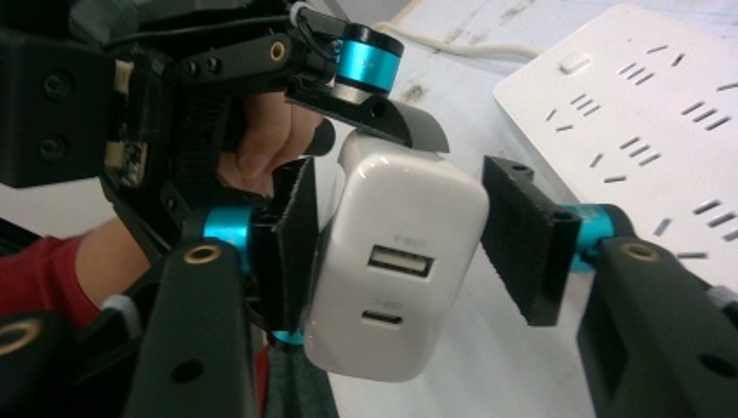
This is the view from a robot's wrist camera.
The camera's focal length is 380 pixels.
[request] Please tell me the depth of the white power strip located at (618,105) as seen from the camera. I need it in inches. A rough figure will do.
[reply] 7
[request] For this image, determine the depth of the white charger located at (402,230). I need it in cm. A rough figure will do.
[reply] 9
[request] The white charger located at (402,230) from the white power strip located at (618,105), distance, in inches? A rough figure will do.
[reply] 6
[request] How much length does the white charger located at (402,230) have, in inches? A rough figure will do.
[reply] 3
